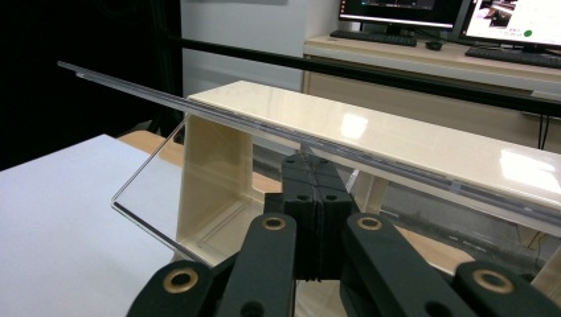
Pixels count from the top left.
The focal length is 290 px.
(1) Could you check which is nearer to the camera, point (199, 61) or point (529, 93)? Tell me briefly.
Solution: point (529, 93)
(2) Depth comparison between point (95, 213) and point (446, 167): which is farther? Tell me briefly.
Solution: The more distant is point (95, 213).
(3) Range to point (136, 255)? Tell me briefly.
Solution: 39.5 centimeters or so.
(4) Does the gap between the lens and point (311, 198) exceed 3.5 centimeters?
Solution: Yes
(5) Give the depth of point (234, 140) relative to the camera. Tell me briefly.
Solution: 27.0 centimeters from the camera.
